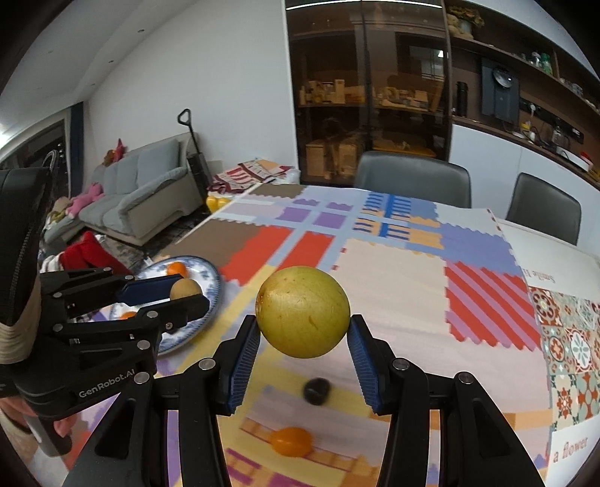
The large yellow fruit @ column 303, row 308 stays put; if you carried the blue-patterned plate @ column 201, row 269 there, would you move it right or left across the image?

right

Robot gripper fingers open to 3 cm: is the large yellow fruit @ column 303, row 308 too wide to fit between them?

yes

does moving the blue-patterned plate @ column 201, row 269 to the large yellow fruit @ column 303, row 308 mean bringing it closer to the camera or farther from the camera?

closer

